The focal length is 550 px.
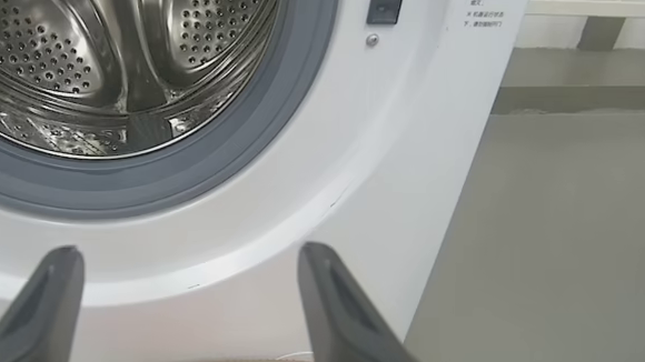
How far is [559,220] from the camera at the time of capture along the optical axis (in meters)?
1.027

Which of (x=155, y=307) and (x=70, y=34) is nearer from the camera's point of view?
(x=155, y=307)

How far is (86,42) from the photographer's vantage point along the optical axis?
656 mm

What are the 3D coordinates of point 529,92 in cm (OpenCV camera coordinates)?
(47.1, -20.5, 140.6)

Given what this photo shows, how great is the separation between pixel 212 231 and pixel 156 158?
0.255 feet

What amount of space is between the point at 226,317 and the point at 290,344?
80mm

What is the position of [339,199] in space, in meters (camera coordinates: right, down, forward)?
(0.013, 0.015, 0.446)

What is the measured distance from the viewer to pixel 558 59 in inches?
61.70

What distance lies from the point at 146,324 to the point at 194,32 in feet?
1.246

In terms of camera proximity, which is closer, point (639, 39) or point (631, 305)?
point (631, 305)

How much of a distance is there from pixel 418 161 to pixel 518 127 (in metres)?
0.922

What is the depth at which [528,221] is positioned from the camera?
101.2 cm

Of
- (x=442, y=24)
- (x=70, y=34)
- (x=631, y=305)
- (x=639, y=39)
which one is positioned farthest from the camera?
(x=639, y=39)

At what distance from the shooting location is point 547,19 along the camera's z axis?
1.636 m

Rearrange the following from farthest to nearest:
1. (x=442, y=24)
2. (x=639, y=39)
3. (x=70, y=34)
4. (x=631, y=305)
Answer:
(x=639, y=39) → (x=631, y=305) → (x=70, y=34) → (x=442, y=24)

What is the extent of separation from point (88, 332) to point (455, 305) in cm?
52.7

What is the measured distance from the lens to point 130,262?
1.443 ft

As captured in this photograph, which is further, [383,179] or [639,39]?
[639,39]

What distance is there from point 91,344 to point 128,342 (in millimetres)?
33

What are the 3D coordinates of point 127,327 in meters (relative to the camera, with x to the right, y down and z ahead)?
(-0.169, 0.131, 0.457)

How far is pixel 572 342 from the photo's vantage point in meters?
0.794

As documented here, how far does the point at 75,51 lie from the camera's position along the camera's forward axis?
65.7 cm

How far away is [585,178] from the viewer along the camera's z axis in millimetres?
1156
